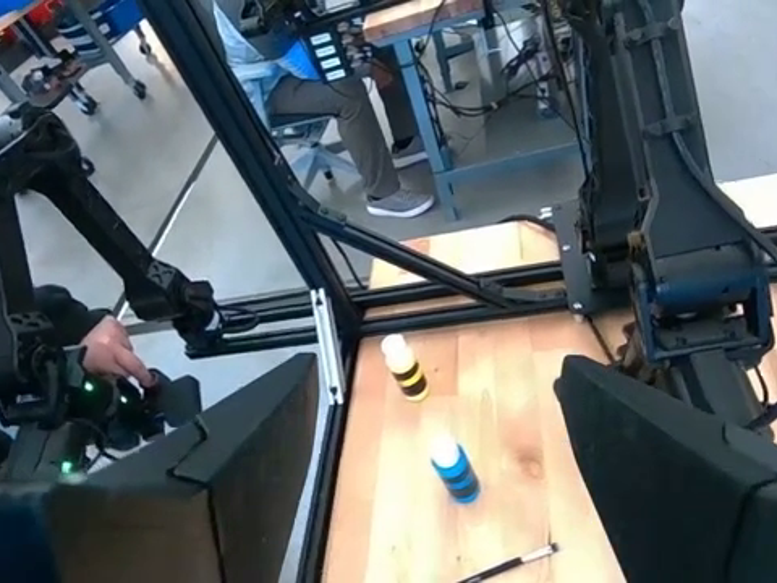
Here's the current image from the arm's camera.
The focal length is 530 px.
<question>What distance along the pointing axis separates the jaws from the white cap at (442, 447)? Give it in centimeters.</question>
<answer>31.3</answer>
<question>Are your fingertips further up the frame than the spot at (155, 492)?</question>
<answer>yes</answer>
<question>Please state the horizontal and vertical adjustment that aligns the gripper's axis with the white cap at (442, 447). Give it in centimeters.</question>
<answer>right: 3.3; down: 25.9</answer>
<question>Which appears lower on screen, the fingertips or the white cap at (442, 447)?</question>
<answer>the white cap at (442, 447)</answer>
